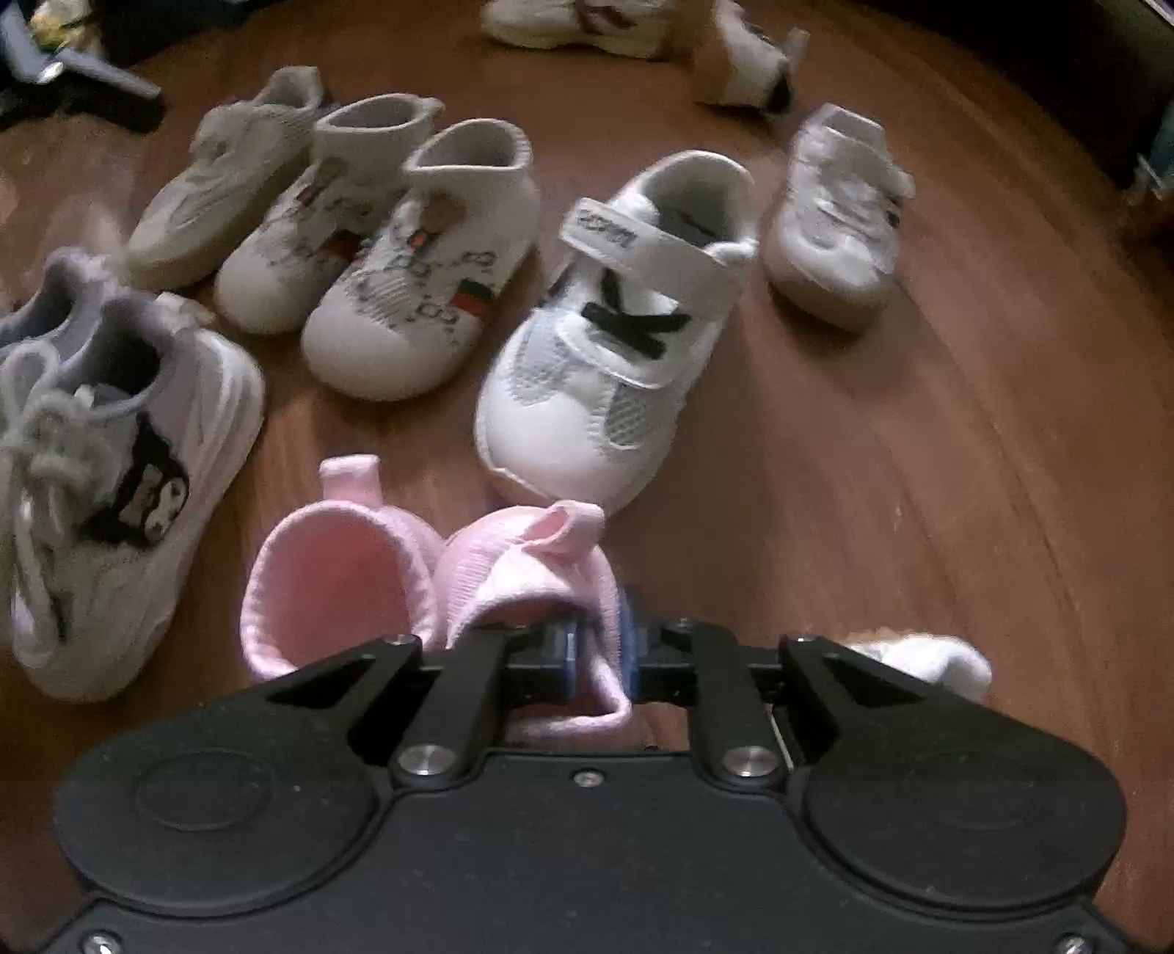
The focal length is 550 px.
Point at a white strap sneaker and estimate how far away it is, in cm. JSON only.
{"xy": [580, 402], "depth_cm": 18.3}
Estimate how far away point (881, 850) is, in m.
0.04
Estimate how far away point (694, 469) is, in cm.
22.5
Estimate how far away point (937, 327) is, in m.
0.29
